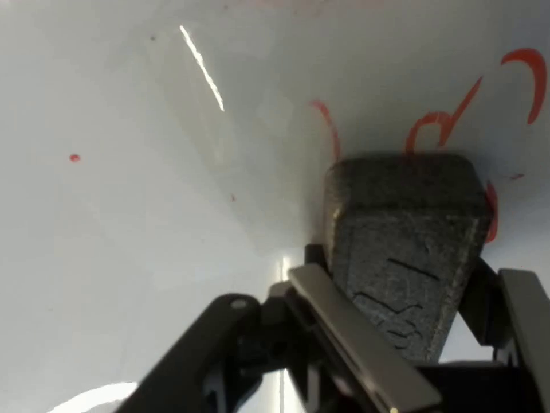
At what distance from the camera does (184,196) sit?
6.23 inches

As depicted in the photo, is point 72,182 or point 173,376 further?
point 72,182

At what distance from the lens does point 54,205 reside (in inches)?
6.36

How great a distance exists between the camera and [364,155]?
5.80 inches

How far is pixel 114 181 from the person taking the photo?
6.09 inches

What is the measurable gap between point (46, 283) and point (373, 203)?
0.147 metres

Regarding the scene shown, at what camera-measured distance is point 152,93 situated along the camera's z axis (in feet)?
0.441

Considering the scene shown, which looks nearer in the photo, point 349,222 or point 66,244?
point 349,222

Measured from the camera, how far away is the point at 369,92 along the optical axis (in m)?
0.132

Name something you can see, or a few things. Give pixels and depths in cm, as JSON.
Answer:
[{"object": "markings", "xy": [537, 81], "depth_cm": 12.7}, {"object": "duster", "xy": [408, 241], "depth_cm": 12.7}]

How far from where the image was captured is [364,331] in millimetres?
93

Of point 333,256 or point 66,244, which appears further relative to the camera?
point 66,244

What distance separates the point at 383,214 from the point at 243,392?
6.3 cm

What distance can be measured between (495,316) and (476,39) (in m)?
0.085

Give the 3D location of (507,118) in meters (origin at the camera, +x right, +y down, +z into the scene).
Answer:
(0.078, -0.030, 0.136)

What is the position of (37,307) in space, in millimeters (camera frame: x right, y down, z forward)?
(-106, 45, 199)

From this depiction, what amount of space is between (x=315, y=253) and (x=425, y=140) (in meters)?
0.056

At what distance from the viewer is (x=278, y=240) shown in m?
0.170
